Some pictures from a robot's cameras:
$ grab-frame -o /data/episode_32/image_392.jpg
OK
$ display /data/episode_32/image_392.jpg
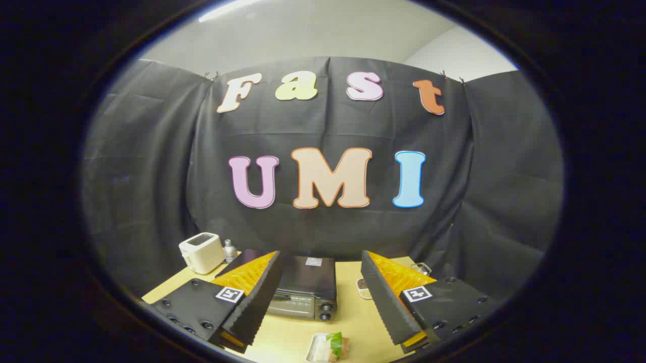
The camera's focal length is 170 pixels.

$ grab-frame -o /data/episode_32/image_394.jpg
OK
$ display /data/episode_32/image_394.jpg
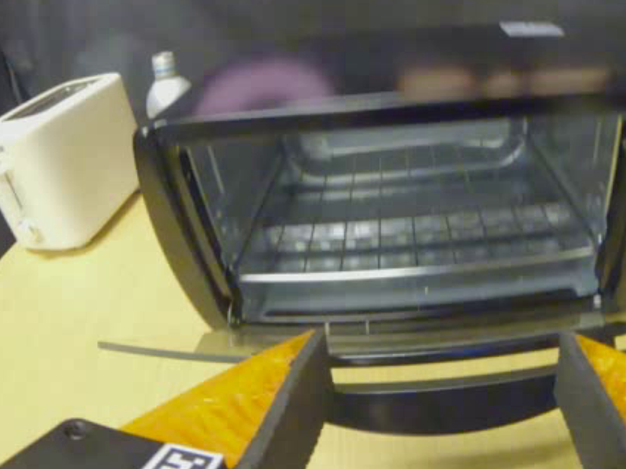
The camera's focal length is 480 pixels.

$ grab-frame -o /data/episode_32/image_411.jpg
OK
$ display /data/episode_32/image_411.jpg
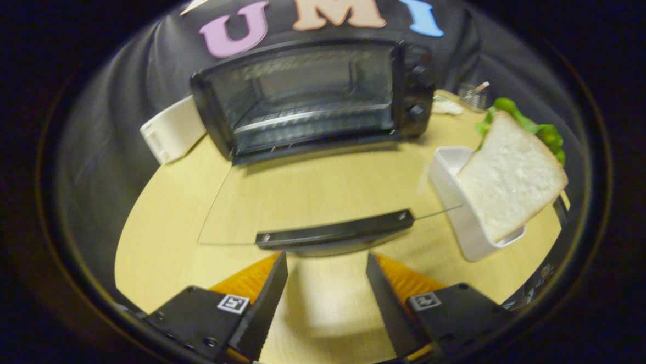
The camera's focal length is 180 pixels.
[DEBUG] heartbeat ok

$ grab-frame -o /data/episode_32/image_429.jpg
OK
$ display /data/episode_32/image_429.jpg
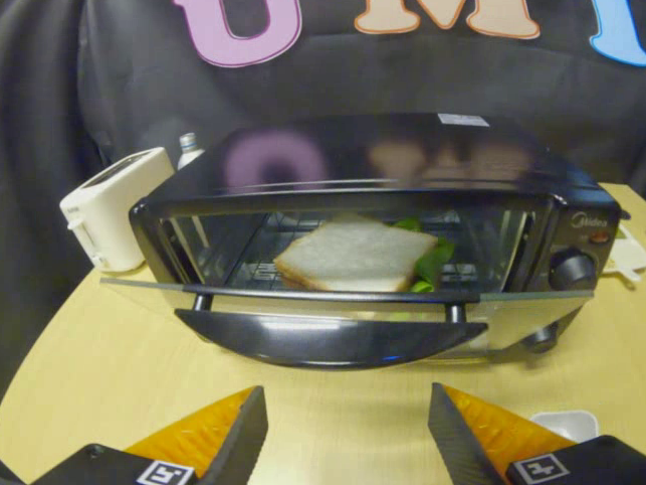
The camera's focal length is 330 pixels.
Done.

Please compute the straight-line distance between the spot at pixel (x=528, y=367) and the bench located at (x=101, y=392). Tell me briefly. Around 47.9 centimetres, point to point.
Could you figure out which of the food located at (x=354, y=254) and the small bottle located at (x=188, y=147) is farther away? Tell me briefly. The more distant is the small bottle.
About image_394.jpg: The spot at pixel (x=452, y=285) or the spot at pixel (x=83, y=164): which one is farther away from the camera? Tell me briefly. The spot at pixel (x=83, y=164) is further.
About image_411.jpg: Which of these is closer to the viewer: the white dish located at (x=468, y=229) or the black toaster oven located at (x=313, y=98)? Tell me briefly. The white dish, by the look of it.
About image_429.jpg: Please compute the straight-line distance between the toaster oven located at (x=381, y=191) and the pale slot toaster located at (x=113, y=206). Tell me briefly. approx 45.9 centimetres
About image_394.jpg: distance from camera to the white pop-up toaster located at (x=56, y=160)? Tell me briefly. I'd estimate 48.9 centimetres.
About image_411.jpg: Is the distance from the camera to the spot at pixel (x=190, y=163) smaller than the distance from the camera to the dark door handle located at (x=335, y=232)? no
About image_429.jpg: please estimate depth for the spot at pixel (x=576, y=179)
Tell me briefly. About 16.8 centimetres.
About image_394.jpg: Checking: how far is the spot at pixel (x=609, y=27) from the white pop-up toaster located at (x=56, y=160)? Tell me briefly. About 77.5 centimetres apart.
